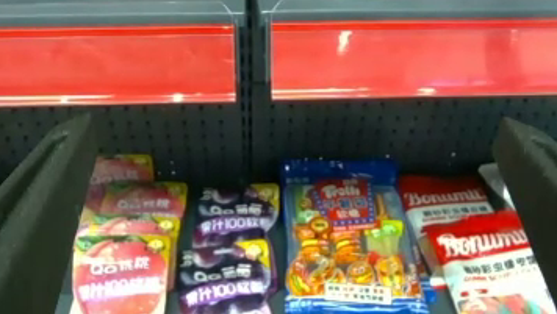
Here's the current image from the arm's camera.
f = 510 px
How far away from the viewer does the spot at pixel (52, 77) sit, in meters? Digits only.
0.255
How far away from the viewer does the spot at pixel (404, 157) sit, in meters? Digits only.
0.745
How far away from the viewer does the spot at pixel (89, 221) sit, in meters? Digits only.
0.645
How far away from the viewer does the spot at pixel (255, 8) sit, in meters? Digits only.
0.280
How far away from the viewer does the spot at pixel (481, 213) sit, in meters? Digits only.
0.663
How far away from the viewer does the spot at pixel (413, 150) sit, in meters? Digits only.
0.740
